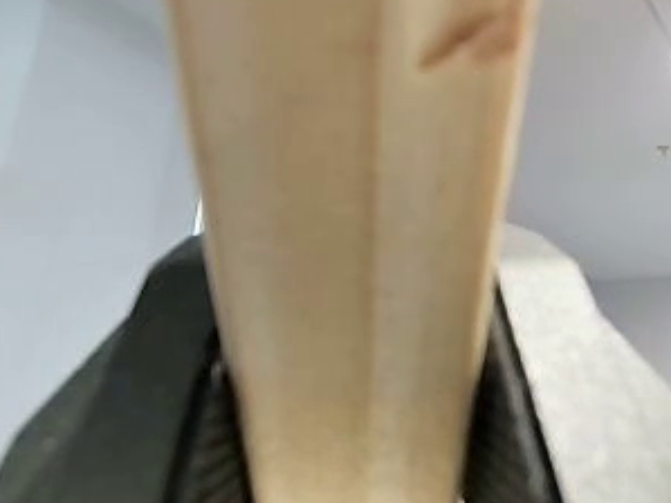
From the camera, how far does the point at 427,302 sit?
62mm

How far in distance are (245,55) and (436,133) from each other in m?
0.02

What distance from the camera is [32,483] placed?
60 millimetres

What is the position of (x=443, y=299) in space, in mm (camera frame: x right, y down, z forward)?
(10, 4, 62)

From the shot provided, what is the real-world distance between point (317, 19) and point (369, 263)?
0.071ft

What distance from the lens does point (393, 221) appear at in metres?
0.06

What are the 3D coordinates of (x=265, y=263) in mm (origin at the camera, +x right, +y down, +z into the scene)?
(-6, 1, 61)

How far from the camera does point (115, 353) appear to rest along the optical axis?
67 mm

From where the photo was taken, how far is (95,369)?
0.07 m

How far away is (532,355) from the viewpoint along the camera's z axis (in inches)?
2.53

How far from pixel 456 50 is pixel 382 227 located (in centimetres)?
1.6

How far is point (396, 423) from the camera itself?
0.07m

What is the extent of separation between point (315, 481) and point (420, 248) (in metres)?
0.03

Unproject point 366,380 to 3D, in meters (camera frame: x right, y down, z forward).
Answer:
(0.003, 0.012, 0.066)

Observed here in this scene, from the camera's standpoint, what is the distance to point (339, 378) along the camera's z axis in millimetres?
66

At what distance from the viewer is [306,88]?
0.05 meters
